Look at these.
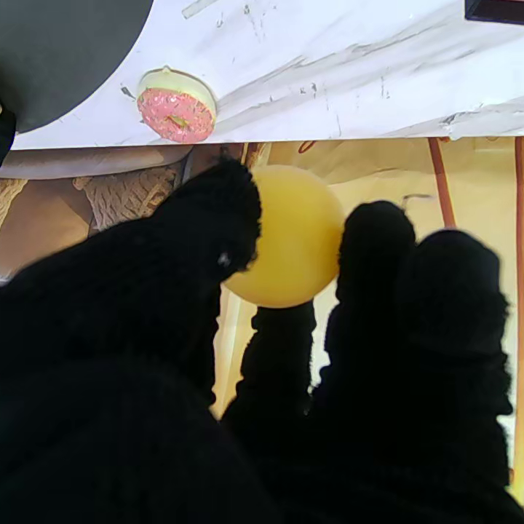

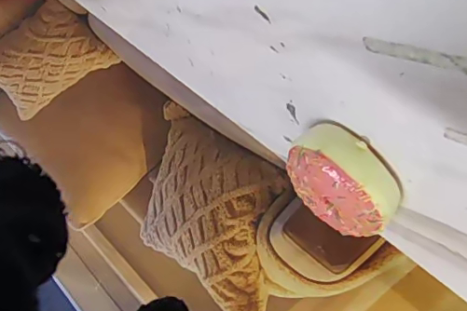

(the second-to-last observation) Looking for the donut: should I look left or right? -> left
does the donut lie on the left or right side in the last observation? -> right
